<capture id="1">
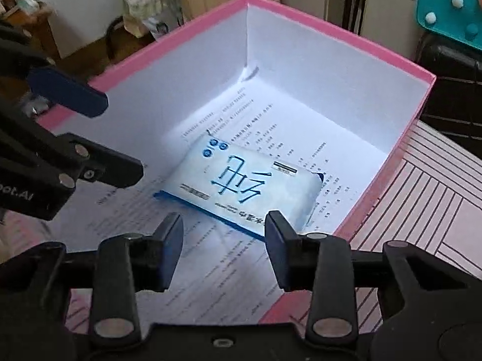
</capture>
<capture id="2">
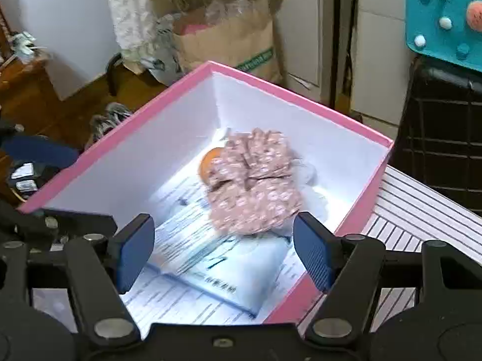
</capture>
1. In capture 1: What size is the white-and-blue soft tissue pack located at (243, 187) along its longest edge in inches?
Around 4.7 in, longest side.
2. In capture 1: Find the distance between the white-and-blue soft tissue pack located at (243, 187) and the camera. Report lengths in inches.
Approximately 11.9 in.
